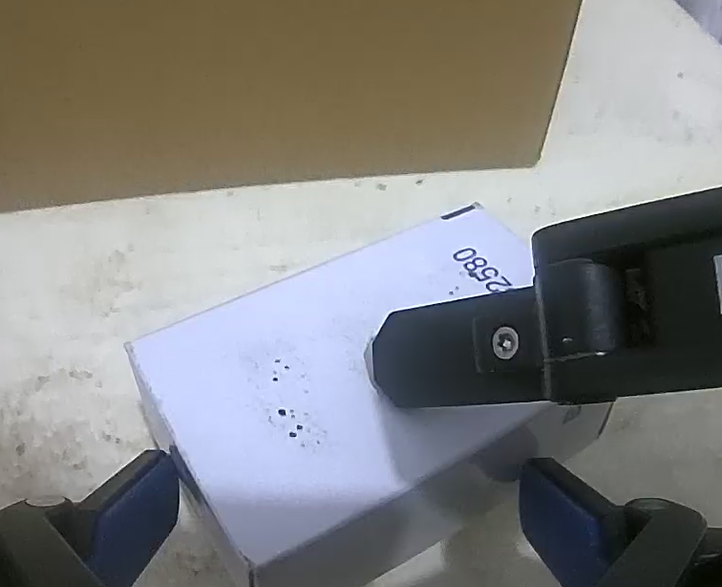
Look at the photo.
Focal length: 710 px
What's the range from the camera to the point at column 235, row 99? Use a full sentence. From where the picture was taken, the point at column 235, row 99 is about 222 mm away.
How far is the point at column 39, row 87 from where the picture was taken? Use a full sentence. Seen from the camera, the point at column 39, row 87 lies at a depth of 204 mm.
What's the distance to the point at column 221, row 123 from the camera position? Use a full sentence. Looking through the camera, the point at column 221, row 123 is about 228 mm away.
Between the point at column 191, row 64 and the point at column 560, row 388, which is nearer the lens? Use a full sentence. The nearer to the camera, of the point at column 560, row 388 and the point at column 191, row 64, is the point at column 560, row 388.
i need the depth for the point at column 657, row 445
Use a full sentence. From where the picture was taken, the point at column 657, row 445 is about 188 mm away.
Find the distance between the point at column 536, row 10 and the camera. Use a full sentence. The camera is separated from the point at column 536, row 10 by 214 mm.
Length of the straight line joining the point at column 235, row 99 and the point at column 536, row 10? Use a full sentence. The actual distance between the point at column 235, row 99 and the point at column 536, row 10 is close to 102 mm.
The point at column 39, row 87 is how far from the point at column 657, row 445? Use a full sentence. A straight line from the point at column 657, row 445 to the point at column 39, row 87 would be 218 mm long.
